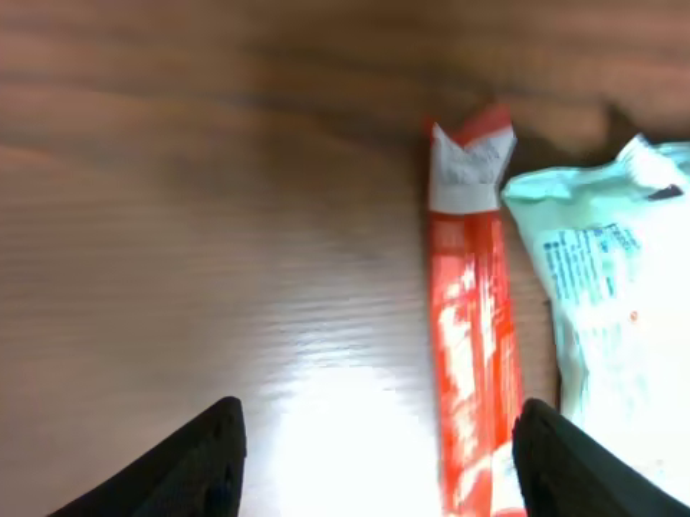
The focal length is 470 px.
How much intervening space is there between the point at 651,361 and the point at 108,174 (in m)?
0.17

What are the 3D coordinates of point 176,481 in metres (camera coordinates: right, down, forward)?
(-0.024, 0.031, 0.067)

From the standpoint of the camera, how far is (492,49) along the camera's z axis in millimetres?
138

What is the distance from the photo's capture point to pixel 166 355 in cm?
15.7

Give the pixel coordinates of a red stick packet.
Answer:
[466,338]

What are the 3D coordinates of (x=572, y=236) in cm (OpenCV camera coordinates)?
(6.2, -0.6, 12.3)

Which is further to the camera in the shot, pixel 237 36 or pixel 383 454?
pixel 383 454

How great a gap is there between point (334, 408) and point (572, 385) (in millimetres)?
78

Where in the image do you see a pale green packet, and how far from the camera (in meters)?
(660, 303), 0.128 meters

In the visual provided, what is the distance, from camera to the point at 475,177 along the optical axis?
12.7 centimetres

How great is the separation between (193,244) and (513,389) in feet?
0.37

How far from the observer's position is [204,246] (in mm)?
150

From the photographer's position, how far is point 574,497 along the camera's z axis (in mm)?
67

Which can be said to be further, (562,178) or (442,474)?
(442,474)

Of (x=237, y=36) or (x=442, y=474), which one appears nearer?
(x=237, y=36)

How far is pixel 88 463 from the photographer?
0.17 meters

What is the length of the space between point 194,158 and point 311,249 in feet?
0.15

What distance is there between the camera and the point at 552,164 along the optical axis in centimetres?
14.5

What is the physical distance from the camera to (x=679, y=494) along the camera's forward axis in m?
0.14
